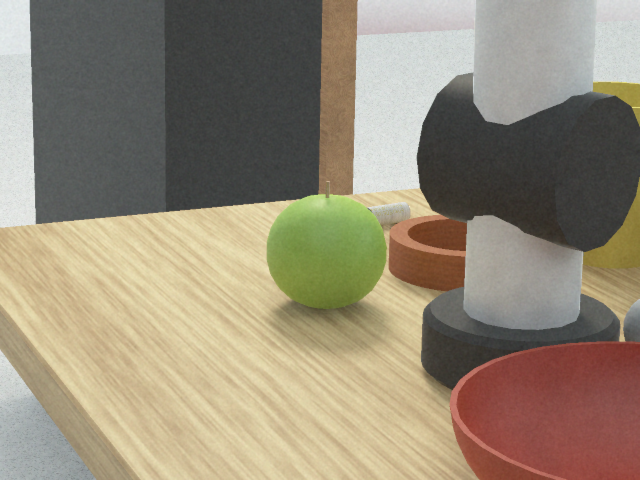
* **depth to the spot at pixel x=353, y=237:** 101.9 cm
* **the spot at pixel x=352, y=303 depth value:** 104.7 cm
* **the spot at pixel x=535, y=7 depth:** 86.5 cm
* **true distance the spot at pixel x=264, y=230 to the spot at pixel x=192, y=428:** 36.3 cm
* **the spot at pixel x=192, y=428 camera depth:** 86.7 cm
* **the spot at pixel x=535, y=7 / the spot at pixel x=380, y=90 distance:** 414.8 cm
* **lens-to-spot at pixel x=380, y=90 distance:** 500.0 cm
